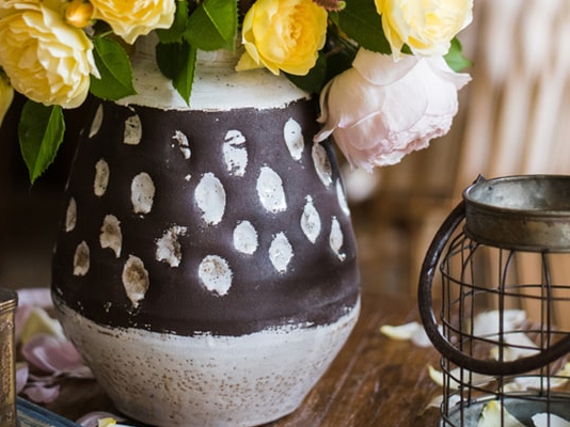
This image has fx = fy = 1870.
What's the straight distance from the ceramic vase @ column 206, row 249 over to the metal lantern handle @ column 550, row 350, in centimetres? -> 22.6 centimetres.
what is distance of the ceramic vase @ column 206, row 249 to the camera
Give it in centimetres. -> 118.1 centimetres.
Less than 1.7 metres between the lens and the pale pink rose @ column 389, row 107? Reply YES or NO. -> YES.
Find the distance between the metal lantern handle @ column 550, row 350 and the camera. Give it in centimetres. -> 109.8 centimetres.
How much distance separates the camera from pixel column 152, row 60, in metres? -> 1.223 metres.
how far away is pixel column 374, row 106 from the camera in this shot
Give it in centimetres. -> 119.4 centimetres.
